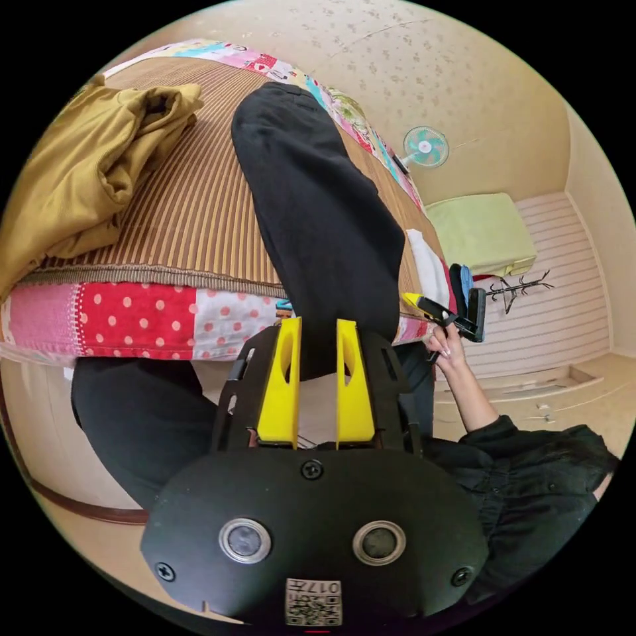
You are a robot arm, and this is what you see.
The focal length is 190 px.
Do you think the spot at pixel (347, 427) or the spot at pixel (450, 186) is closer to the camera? The spot at pixel (347, 427)
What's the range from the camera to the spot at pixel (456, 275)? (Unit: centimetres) 69.9 cm
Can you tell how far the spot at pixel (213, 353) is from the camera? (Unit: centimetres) 15.8 cm
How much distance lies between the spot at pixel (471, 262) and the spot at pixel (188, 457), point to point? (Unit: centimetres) 217.5 cm
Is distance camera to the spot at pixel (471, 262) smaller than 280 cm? Yes
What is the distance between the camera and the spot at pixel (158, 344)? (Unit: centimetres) 11.7 cm
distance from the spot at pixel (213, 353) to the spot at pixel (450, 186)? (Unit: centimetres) 227.2 cm
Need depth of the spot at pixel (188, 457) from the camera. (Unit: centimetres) 10.1 cm
